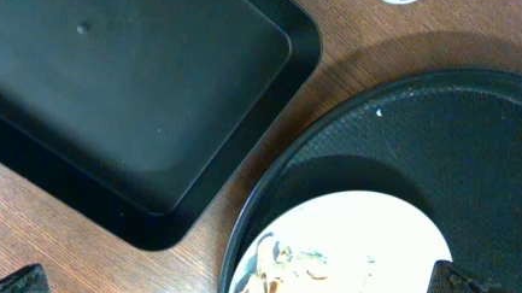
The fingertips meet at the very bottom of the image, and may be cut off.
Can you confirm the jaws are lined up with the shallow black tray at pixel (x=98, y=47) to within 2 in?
Nope
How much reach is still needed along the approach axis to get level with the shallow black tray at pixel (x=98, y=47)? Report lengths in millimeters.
200 mm
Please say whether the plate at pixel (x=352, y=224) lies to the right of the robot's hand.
Yep
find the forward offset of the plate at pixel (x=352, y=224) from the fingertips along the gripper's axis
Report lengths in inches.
7 in
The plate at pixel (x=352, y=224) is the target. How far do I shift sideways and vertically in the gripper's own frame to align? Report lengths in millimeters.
Right 88 mm / down 122 mm
